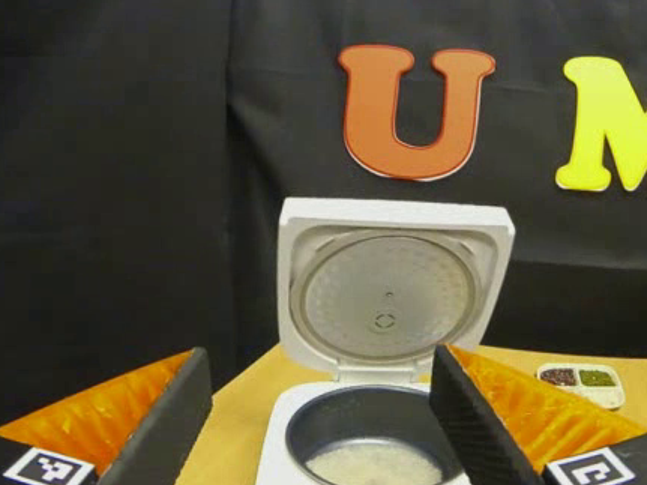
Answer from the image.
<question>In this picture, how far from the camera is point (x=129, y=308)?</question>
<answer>899 mm from the camera.</answer>
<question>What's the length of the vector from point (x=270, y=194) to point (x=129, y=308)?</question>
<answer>Straight line: 409 mm.</answer>
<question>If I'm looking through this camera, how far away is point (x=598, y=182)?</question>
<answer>Depth: 797 mm.</answer>
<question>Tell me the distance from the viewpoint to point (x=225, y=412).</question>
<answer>Point (x=225, y=412) sits about 653 mm away.</answer>
